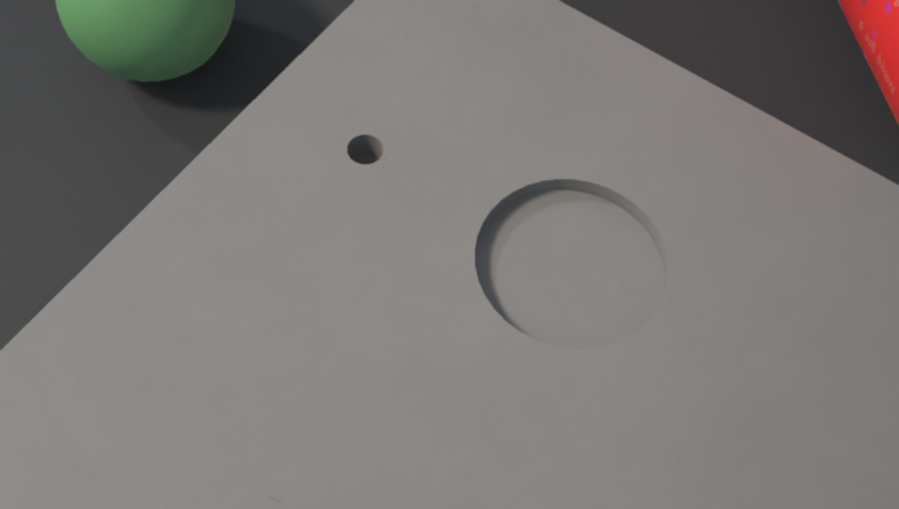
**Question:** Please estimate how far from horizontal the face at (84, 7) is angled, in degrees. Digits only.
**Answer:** 62

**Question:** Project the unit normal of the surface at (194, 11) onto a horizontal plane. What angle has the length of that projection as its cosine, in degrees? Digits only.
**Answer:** 27

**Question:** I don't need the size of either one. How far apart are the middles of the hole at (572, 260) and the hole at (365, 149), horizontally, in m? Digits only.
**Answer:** 0.055

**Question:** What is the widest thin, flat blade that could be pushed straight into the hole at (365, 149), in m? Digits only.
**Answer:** 0.008

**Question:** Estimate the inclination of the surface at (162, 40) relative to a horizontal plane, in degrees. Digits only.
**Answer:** 77

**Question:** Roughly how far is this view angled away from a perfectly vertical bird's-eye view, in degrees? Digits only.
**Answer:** 31

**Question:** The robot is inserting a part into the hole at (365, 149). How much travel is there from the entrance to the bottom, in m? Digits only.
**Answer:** 0.008

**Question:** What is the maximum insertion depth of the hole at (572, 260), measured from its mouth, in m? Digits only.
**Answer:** 0.005

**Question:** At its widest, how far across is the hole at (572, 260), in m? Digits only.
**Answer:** 0.044

